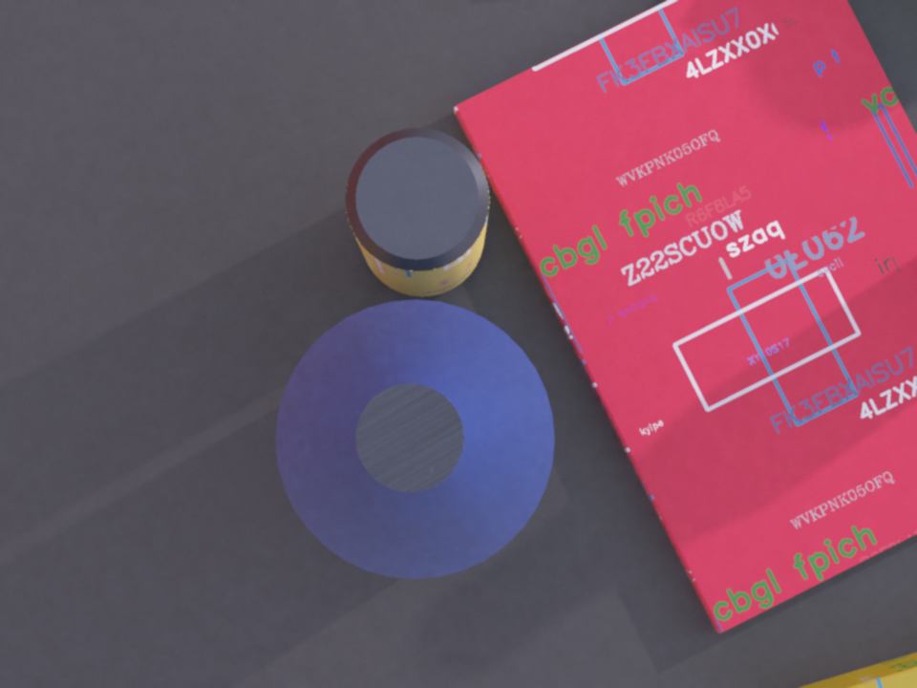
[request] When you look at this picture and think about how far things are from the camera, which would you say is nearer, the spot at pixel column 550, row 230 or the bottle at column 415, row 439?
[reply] The bottle at column 415, row 439.
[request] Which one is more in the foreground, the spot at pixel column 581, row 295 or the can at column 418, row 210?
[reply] The can at column 418, row 210.
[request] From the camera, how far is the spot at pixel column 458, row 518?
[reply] 60.8 cm.
